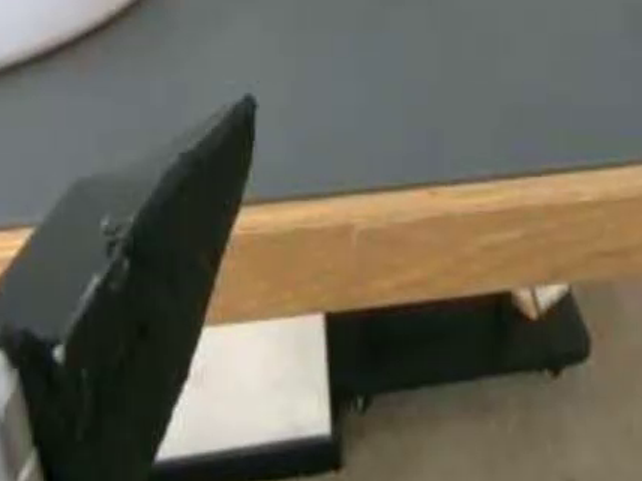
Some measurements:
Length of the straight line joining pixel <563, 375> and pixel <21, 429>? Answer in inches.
Roughly 50.2 in in a straight line.
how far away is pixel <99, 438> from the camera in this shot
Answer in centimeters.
It's about 9.1 cm away.
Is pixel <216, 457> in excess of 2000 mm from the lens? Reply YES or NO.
NO
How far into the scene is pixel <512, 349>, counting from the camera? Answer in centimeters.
It's about 126.1 cm away.
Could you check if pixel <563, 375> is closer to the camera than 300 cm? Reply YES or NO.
YES
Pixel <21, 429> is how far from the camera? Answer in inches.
Maybe 3.3 in.
